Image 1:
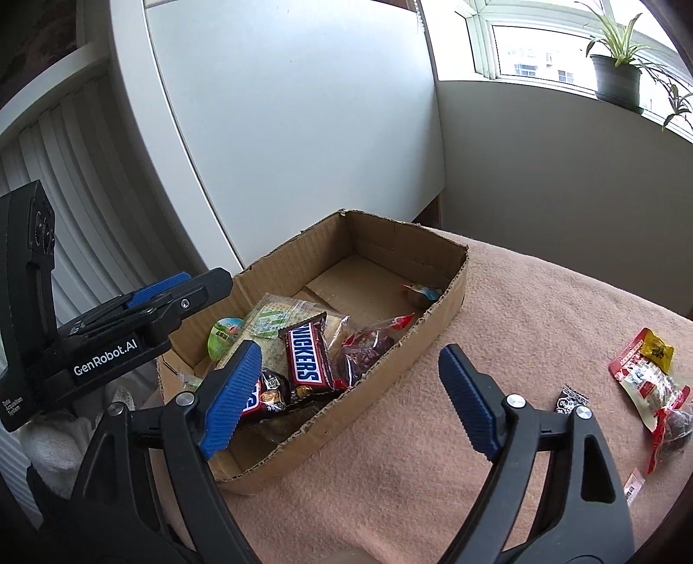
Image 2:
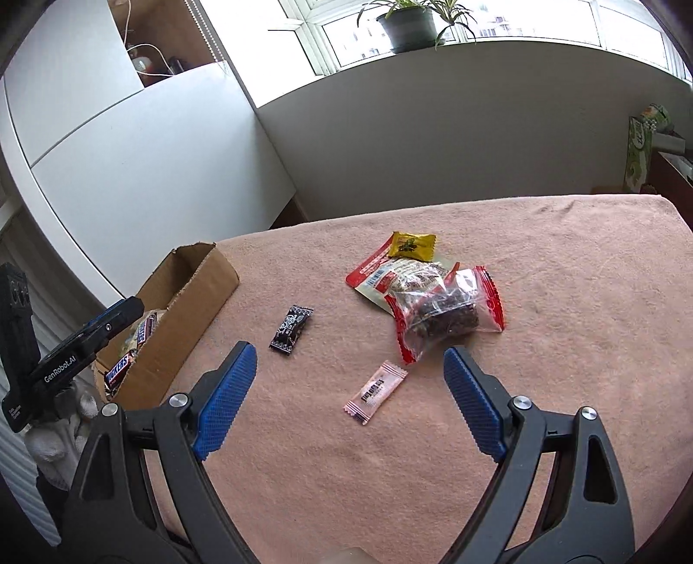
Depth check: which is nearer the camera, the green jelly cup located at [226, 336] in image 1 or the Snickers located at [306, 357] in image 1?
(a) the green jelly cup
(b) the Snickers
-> b
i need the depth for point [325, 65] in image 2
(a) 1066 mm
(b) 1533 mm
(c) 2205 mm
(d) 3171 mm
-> a
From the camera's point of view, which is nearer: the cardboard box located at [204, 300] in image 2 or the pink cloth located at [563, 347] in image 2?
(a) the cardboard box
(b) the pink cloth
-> b
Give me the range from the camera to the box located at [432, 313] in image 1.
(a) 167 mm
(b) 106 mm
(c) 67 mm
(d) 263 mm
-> a
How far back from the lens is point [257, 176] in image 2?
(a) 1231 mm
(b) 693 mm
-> b
